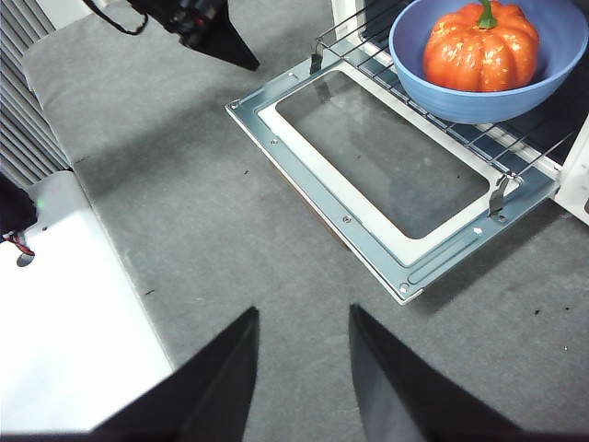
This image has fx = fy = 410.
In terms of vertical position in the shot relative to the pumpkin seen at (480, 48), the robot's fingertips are further down.
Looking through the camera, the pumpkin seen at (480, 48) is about 292 millimetres away.
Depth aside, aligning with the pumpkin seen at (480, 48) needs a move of 125 millimetres right and 78 millimetres up.
